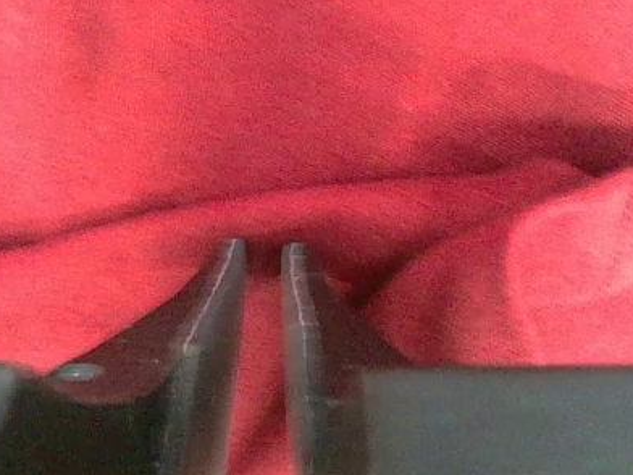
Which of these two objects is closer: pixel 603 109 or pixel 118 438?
pixel 118 438

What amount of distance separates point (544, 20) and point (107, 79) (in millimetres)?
88

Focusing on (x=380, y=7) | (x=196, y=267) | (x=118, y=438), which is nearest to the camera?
(x=118, y=438)

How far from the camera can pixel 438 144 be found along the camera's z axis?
0.132 metres

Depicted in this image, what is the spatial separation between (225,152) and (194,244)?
0.079 feet

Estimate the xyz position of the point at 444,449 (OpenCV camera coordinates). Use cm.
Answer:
(0.6, 1.0, 3.1)

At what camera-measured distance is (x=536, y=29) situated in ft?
0.381

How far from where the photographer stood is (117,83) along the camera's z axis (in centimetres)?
12.9

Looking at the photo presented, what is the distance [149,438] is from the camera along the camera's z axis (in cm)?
5.7

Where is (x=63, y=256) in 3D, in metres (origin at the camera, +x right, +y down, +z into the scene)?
(-0.061, 0.004, 0.151)

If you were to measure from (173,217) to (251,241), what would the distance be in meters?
0.019

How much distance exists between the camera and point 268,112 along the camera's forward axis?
13.0 centimetres

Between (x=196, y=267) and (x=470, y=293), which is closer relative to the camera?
(x=470, y=293)

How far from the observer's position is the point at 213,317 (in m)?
0.100

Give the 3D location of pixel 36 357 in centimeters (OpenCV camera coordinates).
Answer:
(-7.6, 3.3, 17.0)

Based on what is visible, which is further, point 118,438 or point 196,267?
point 196,267

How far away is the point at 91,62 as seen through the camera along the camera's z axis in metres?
0.127

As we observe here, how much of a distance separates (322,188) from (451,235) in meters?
0.029

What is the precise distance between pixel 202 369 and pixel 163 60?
2.73 inches

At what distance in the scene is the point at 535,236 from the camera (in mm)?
125

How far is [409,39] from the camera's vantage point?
0.390 ft

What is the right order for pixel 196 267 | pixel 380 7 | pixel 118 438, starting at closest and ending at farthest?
1. pixel 118 438
2. pixel 380 7
3. pixel 196 267
